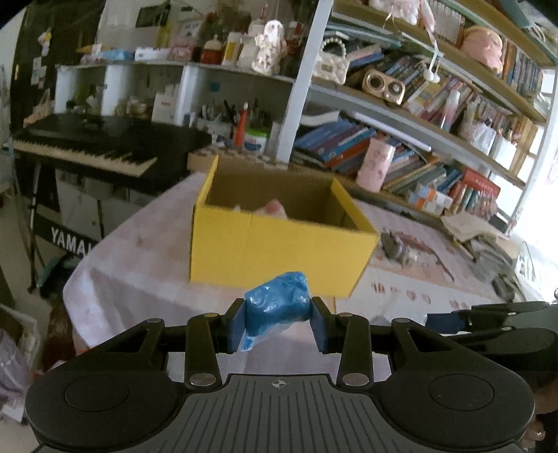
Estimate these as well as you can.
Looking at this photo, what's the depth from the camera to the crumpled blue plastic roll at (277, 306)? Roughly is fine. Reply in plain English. Relative to the camera, the crumpled blue plastic roll at (277, 306) sits at a depth of 0.13 meters.
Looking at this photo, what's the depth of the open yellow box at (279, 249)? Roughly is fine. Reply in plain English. Relative to the camera, the open yellow box at (279, 249) sits at a depth of 0.32 meters.
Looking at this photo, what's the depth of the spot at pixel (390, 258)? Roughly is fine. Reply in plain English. Relative to the camera, the spot at pixel (390, 258) sits at a depth of 0.53 meters.
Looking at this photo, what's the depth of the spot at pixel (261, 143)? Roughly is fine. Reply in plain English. Relative to the camera, the spot at pixel (261, 143) sits at a depth of 0.84 meters.
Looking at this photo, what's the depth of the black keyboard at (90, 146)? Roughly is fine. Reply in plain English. Relative to the camera, the black keyboard at (90, 146) sits at a depth of 0.62 meters.
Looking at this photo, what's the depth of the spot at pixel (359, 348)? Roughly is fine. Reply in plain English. Relative to the camera, the spot at pixel (359, 348) sits at a depth of 0.07 meters.
